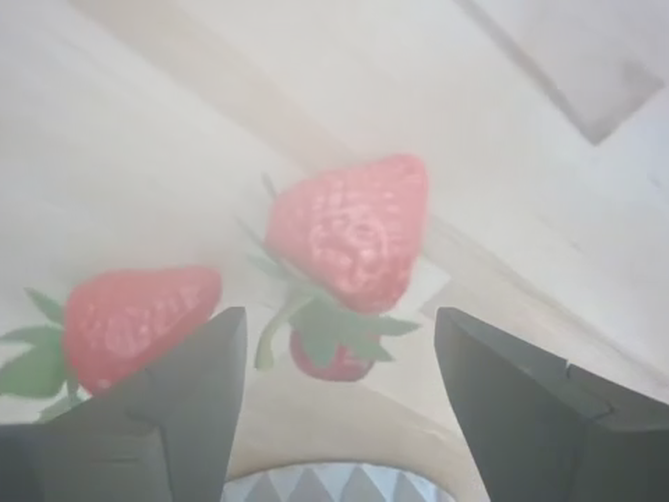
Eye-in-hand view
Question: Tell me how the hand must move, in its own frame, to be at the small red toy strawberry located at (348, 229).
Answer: Left by 0.004 meters / up by 0.031 meters / back by 0.020 meters.

